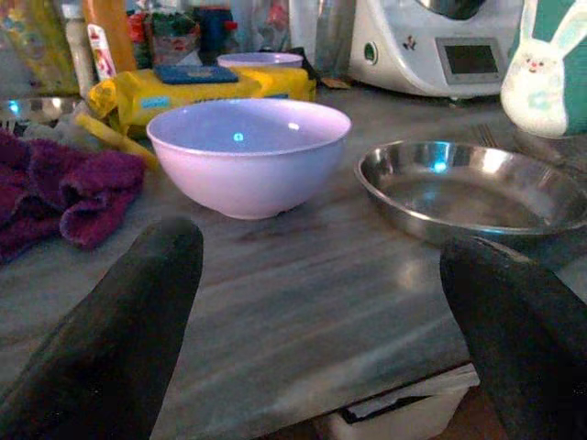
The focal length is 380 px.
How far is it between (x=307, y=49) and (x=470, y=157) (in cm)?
48.0

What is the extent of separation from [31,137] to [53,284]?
0.684 feet

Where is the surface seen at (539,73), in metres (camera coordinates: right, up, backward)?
(0.200, 0.119, -0.298)

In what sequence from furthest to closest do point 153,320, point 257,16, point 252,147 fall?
point 257,16 > point 252,147 > point 153,320

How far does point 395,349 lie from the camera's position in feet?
0.551

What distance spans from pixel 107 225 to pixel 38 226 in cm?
3.9

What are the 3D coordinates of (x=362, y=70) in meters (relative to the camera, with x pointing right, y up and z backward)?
(0.121, 0.267, -0.660)

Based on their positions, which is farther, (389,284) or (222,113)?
(222,113)

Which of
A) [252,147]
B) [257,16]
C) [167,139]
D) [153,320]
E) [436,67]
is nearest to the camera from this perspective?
[153,320]

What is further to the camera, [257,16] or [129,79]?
[257,16]

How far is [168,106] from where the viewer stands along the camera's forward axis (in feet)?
1.248

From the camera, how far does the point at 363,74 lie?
2.175 ft

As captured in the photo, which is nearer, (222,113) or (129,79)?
(222,113)

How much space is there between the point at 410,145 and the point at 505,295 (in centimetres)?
26.3

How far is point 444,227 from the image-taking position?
211mm

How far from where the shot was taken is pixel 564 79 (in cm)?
28.5

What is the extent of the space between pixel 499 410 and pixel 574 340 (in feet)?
0.082

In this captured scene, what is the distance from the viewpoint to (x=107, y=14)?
45.8cm

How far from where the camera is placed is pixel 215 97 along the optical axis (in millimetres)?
403

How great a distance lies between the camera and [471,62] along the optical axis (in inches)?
22.72

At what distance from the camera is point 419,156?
319 millimetres

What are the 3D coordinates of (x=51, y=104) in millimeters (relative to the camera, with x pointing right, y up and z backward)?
(-303, 143, -456)

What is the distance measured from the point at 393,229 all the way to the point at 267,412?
150mm
